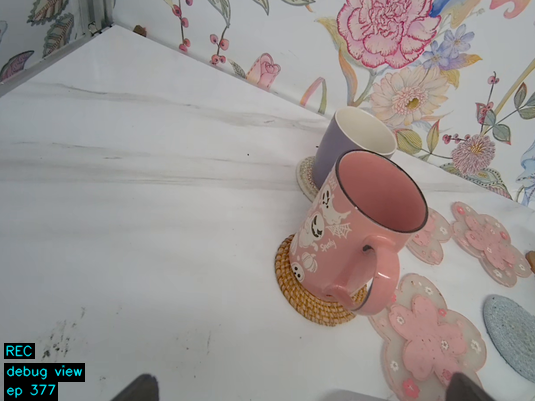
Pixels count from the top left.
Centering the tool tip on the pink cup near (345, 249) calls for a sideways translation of 3.7 cm right.
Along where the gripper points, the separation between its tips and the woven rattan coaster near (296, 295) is 17.3 cm.
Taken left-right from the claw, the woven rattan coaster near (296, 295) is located 0.3 cm left.
